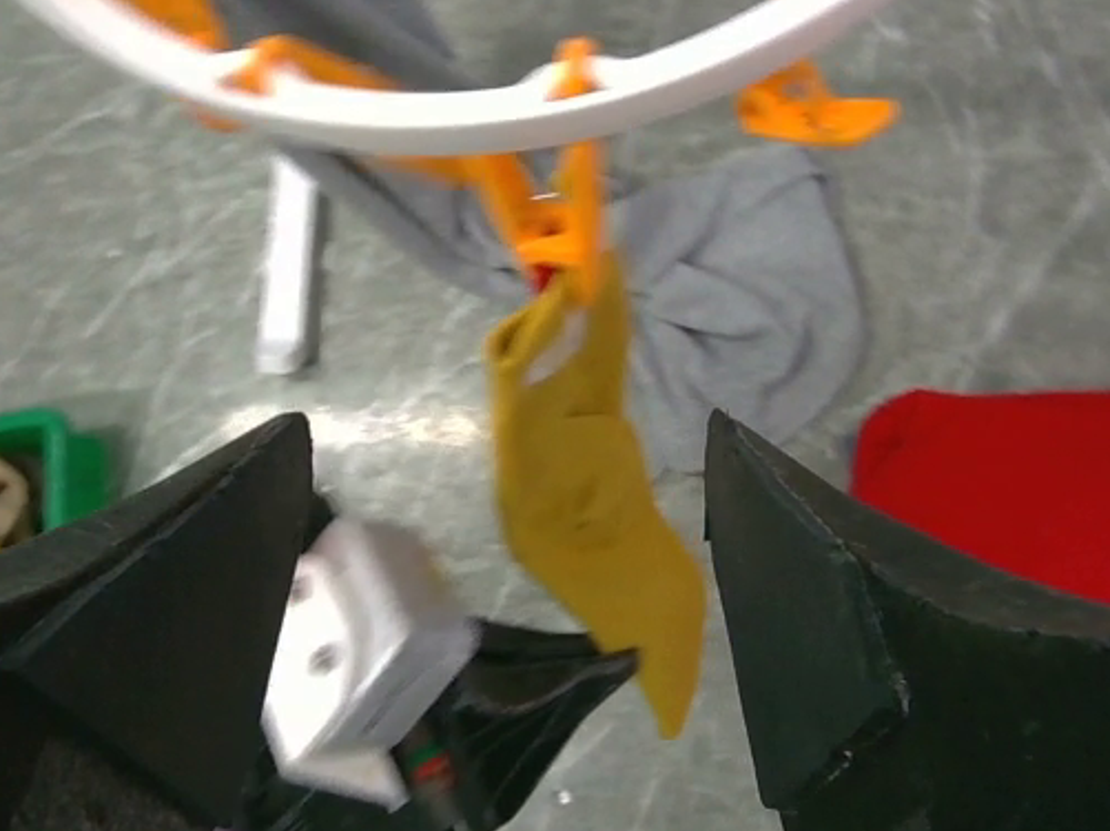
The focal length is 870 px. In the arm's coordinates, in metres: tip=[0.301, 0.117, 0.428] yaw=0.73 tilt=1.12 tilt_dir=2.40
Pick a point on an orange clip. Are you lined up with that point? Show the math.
Orange clip: pixel (789, 105)
Where the gripper would land if it went straight down: (617, 488)
Gap right in the image ≈ 0.056 m
Gap up in the image ≈ 0.077 m
Image right, in the arm's axes = (cos(yaw), sin(yaw)) = (cos(0.73), sin(0.73)) = (0.745, 0.667)
Image up, in the arm's axes = (-sin(yaw), cos(yaw)) = (-0.667, 0.745)
Move = gap right × image right + gap up × image up = 0.056 × (0.745, 0.667) + 0.077 × (-0.667, 0.745) = (-0.010, 0.095) m
New position = tip + move = (0.301, 0.117) + (-0.010, 0.095) = (0.291, 0.212) m
Distance to move = √((-0.010)² + 0.095²) = 0.096 m
Lined up (within 0.02 m)? 0.096 ≥ 0.02, so no
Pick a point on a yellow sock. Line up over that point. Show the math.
Yellow sock: pixel (583, 521)
Where the gripper would land if it went straight down: (617, 488)
Gap right in the image ≈ -0.011 m
Gap up in the image ≈ -0.012 m
Image right, in the arm's axes = (cos(yaw), sin(yaw)) = (cos(0.73), sin(0.73)) = (0.745, 0.667)
Image up, in the arm's axes = (-sin(yaw), cos(yaw)) = (-0.667, 0.745)
Move = gap right × image right + gap up × image up = -0.011 × (0.745, 0.667) + (-0.012) × (-0.667, 0.745) = (0.000, -0.016) m
New position = tip + move = (0.301, 0.117) + (0.000, -0.016) = (0.301, 0.101) m
Distance to move = √(0.000² + (-0.016)²) = 0.016 m
Lined up to begin with (within 0.02 m)? 0.016 < 0.02, so yes
